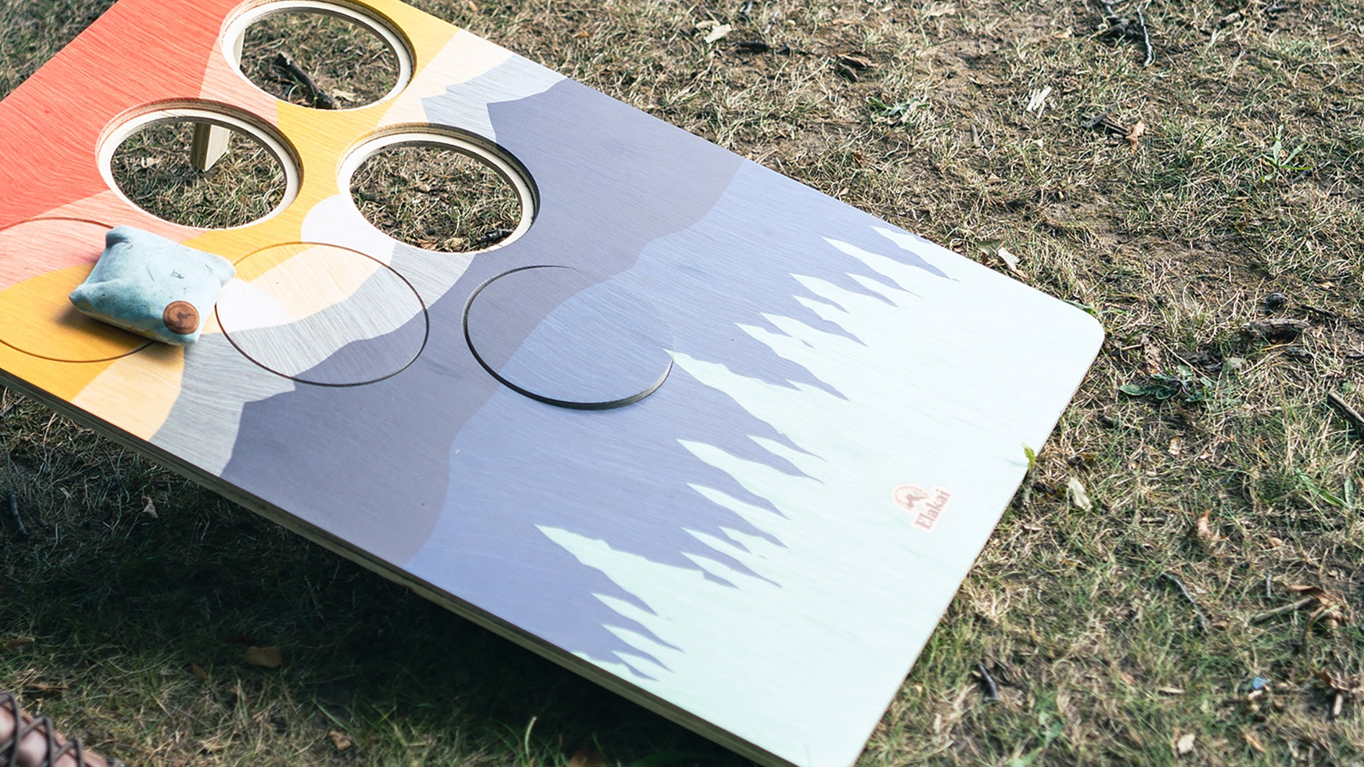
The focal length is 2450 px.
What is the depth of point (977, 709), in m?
1.544
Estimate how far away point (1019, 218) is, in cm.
188.5
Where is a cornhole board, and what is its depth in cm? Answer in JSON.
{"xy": [504, 384], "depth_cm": 159.4}
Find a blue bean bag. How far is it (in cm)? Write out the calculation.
Pixel: (152, 286)
Opposite edges: (82, 282), (220, 291)
Apparent size = √((220 − 82)² + (291 − 282)²) = 138 px
Physical size ≈ 8.9 cm
Distance = focal length × physical size ÷ apparent size = 2450 × 8.9 ÷ 138 = 158.0 cm
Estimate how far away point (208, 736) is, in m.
1.533
